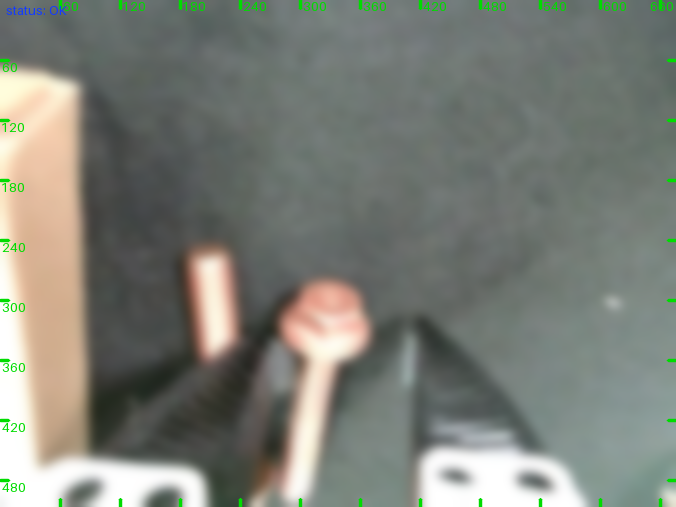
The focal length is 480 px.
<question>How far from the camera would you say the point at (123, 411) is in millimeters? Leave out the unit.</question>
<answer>125</answer>
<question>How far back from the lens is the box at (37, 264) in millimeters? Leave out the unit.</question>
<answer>83</answer>
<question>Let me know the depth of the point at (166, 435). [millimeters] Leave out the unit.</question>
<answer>85</answer>
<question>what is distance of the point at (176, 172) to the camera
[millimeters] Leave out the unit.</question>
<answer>95</answer>
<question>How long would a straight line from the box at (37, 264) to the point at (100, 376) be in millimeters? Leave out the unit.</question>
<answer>45</answer>
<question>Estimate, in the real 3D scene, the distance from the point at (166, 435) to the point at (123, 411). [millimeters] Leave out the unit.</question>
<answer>49</answer>
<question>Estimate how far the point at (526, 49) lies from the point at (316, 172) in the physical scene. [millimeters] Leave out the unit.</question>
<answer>50</answer>
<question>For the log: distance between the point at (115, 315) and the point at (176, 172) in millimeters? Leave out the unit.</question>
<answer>38</answer>
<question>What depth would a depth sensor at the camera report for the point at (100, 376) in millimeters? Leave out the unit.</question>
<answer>118</answer>
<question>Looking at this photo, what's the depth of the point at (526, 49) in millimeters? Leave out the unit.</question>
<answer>100</answer>
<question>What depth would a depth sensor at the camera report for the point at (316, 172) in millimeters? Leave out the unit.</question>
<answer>103</answer>
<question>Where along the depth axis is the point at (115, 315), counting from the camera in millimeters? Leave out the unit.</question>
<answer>109</answer>
